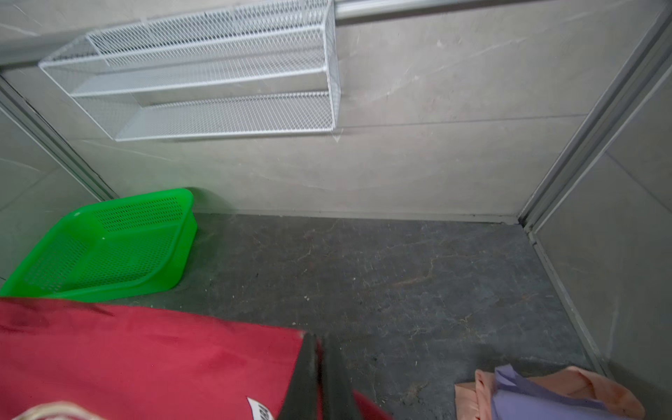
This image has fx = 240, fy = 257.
**Question:** what is distance of pixel (519, 200) to the camera
In centimetres, please. A rough figure will do.
**Answer:** approximately 54 cm

**Question:** Would pixel (401, 357) be farther from the viewpoint than pixel (267, 249)? (Y/N)
**Answer:** N

**Question:** Order pixel (135, 200) and pixel (139, 138) by distance to the camera: which is closest?
**Answer:** pixel (139, 138)

**Question:** How distant is pixel (519, 200) from pixel (139, 138) in centimetres? A rough figure will do.
**Answer:** approximately 80 cm

**Question:** What is the direct line distance between pixel (267, 249) and pixel (486, 355) in centimetres? A rough figure will do.
**Answer:** approximately 47 cm

